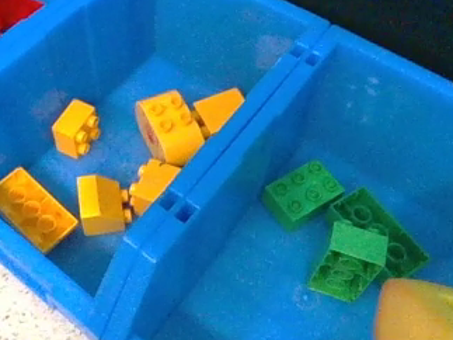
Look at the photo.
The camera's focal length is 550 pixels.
Would a coin placed midway between the yellow brick at (168, 128) and the yellow lego at (25, 204) be on the right of the yellow lego at (25, 204) in the photo? yes
Suppose the yellow brick at (168, 128) leans over sideways onto the yellow lego at (25, 204). Which side of the yellow brick at (168, 128) should be propped, left or right, camera's view? left
If the photo were read like a map with north at the top, which of the yellow lego at (25, 204) or the yellow brick at (168, 128) would be further north? the yellow brick
